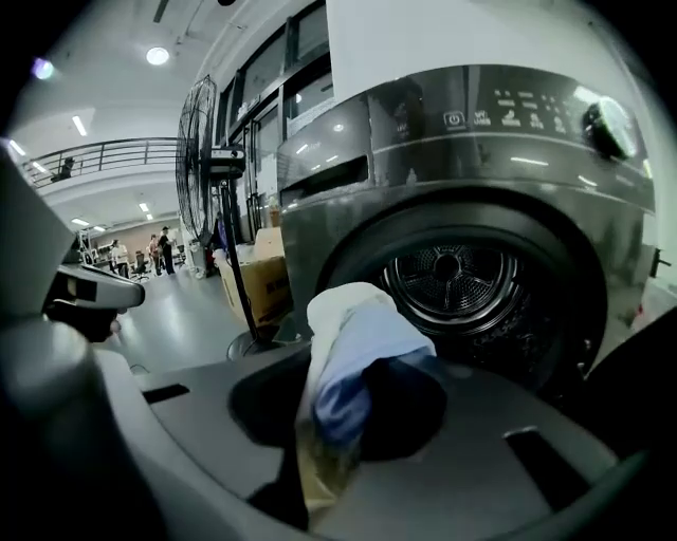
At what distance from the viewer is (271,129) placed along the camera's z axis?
1.717 metres

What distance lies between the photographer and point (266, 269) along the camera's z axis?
1089 millimetres

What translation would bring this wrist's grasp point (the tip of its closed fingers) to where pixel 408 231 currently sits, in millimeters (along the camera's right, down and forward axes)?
(78, -88, 52)

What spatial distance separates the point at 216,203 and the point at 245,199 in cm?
76.3

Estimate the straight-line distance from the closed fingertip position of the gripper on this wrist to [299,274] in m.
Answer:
0.198

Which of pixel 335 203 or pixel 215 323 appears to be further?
pixel 215 323

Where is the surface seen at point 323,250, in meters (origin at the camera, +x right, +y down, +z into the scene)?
(-0.026, -0.021, 0.232)

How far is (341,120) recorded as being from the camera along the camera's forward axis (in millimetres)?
161

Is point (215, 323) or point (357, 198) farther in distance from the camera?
point (215, 323)

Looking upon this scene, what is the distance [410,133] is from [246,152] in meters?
2.973

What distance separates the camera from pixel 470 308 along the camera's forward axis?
1.675 feet

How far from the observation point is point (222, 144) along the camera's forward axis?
249.2cm

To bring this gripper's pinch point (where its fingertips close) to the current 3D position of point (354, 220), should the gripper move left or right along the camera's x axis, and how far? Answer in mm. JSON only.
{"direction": "right", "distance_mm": 23}

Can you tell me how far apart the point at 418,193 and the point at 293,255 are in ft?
0.740

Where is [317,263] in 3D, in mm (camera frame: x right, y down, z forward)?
(-36, -2, 247)

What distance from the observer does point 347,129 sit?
15.9cm

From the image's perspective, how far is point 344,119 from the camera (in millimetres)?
158

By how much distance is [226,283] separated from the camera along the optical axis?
1.148m

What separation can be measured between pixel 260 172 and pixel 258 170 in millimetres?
83

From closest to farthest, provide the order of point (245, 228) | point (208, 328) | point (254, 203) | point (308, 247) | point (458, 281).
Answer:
point (308, 247), point (458, 281), point (208, 328), point (254, 203), point (245, 228)

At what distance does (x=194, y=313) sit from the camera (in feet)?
4.150

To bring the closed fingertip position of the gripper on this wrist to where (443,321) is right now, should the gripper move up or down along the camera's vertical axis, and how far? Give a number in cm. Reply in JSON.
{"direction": "down", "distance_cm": 18.0}

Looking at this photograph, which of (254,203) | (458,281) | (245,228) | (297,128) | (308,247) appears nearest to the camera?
(308,247)

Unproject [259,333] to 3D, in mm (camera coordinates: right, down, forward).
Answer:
(-538, 454, 947)

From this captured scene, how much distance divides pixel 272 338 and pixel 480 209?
1082 millimetres

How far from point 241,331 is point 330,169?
1280 mm

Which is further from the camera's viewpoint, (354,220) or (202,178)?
(202,178)
